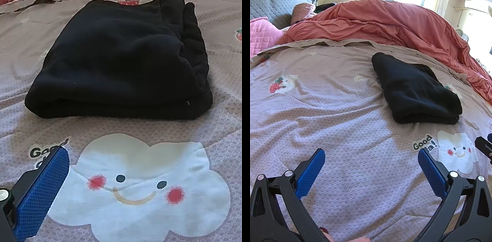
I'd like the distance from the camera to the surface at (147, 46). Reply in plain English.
Along the camera's viewing axis, the surface at (147, 46) is 8.2 in out.
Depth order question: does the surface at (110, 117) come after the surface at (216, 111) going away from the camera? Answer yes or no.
Yes
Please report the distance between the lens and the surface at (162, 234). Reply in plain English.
Looking through the camera, the surface at (162, 234) is about 5.2 in away.
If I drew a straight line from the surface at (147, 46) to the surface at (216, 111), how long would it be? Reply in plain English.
Between the surface at (147, 46) and the surface at (216, 111), the distance is 3.7 in.
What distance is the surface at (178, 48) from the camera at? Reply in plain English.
From where the picture was taken, the surface at (178, 48) is about 7.5 in away.
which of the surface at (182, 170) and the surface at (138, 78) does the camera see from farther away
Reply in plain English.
When the surface at (182, 170) and the surface at (138, 78) are compared by camera distance, the farther is the surface at (138, 78).
